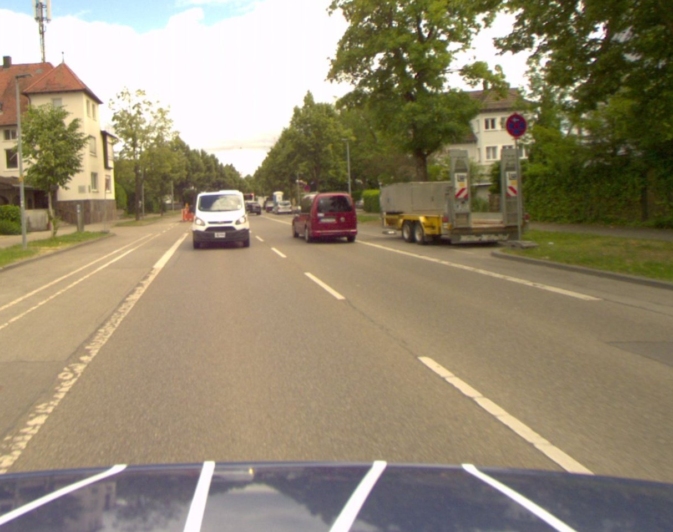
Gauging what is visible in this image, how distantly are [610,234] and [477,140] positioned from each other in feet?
118

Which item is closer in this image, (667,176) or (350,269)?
(350,269)

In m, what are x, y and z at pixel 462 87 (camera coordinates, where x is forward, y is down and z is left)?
(28.18, -9.41, -6.24)

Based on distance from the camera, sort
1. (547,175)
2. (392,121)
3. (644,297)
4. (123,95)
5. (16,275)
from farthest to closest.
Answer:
(123,95) > (392,121) > (547,175) > (16,275) > (644,297)

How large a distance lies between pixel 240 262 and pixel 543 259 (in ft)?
23.7

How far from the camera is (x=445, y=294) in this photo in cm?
924

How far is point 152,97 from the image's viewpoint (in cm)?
3985

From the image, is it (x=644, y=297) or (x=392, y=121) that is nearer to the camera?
(x=644, y=297)

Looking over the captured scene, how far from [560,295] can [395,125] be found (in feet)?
59.3

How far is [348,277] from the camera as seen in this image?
35.9 feet

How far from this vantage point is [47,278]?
10.7 meters

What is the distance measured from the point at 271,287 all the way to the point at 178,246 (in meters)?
10.1

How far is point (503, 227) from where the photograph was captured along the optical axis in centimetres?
1659

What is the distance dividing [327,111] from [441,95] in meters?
25.3

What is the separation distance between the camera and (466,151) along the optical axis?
52.1m

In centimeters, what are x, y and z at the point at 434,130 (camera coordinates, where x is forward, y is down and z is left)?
(2479, -637, -419)

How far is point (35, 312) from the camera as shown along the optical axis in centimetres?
739

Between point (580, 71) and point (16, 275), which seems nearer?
point (16, 275)

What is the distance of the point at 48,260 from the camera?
562 inches

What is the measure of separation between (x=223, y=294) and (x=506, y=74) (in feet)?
65.4

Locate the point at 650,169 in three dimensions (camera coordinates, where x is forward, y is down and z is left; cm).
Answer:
(1822, -311, -921)

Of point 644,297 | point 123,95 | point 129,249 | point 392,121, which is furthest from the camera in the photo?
point 123,95

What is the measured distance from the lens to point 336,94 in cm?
6323
